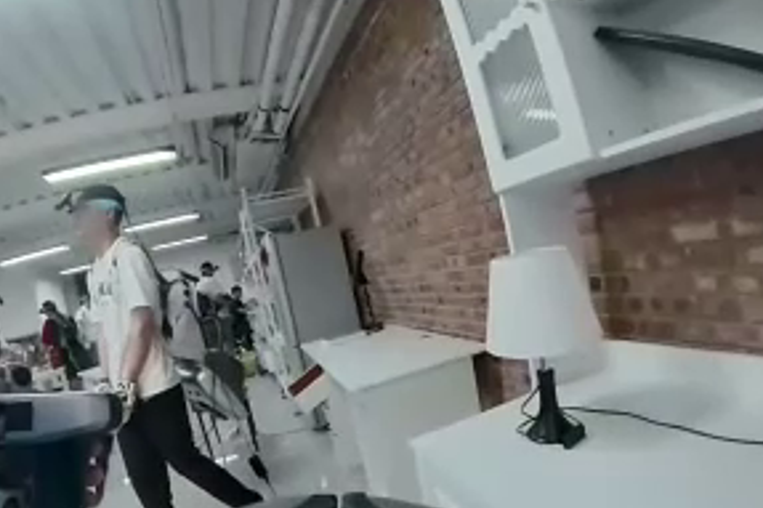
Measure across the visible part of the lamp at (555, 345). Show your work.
Physical size ≈ 18.6 cm
Edge pixels: (487, 345), (596, 345)
Size in the image = 596 − 487 = 109 px
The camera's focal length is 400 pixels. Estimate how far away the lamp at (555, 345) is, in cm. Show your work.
Depth = focal length × physical size ÷ size in the image = 400 × 18.6 ÷ 109 = 68.3 cm
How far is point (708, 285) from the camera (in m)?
0.70
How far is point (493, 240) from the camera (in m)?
1.43
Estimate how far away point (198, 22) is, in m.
2.19
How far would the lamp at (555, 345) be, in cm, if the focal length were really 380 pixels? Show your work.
Depth = focal length × physical size ÷ size in the image = 380 × 18.6 ÷ 109 = 64.8 cm
